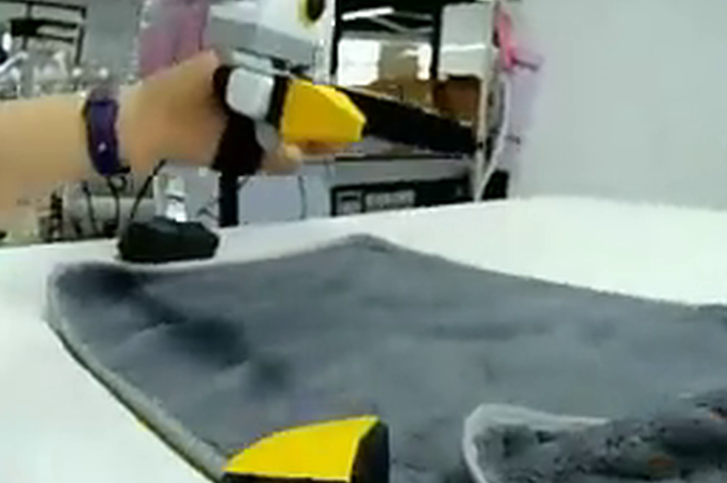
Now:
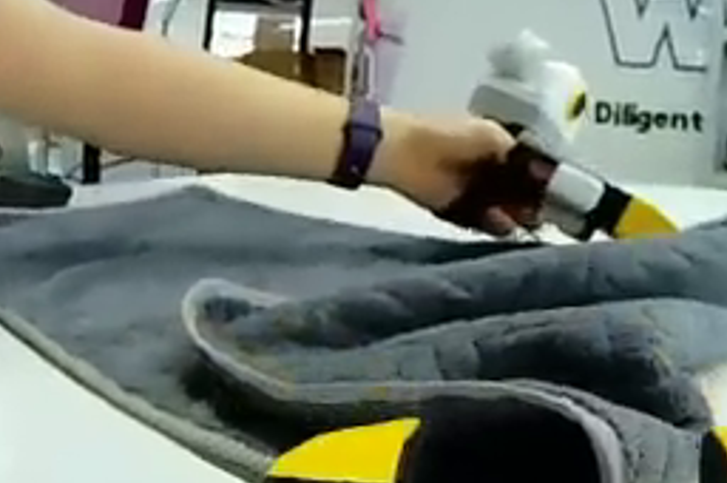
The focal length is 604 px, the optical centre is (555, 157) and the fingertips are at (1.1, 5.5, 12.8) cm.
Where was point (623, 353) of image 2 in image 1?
out of view
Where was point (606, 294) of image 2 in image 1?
out of view
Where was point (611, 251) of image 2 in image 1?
out of view
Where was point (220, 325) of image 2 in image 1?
[502, 463]
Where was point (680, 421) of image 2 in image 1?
out of view
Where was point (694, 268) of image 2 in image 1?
out of view
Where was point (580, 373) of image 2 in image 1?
out of view
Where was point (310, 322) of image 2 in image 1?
[623, 451]
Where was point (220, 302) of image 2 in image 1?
[498, 432]
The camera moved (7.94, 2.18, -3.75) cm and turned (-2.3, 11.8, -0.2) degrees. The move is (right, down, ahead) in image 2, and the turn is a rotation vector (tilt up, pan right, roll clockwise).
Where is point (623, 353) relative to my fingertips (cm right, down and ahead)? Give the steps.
Match in image 1: out of view, so can't triangulate
Depth ≈ 18.2 cm
Right of the camera ≈ 2.1 cm
Down from the camera ≈ 6.2 cm
Offset = (right, down, depth) - fingertips = (2.1, 6.2, 18.2) - (1.1, 5.5, 12.8) = (1.0, 0.7, 5.4) cm
Is that point where the fingertips would close? no
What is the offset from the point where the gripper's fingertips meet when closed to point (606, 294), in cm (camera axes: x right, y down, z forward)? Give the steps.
Match in image 1: out of view, so can't triangulate
Depth ≈ 27.5 cm
Right of the camera ≈ 2.4 cm
Down from the camera ≈ 6.4 cm
Offset = (right, down, depth) - fingertips = (2.4, 6.4, 27.5) - (1.1, 5.5, 12.8) = (1.3, 0.9, 14.7) cm
Is that point where the fingertips would close? no
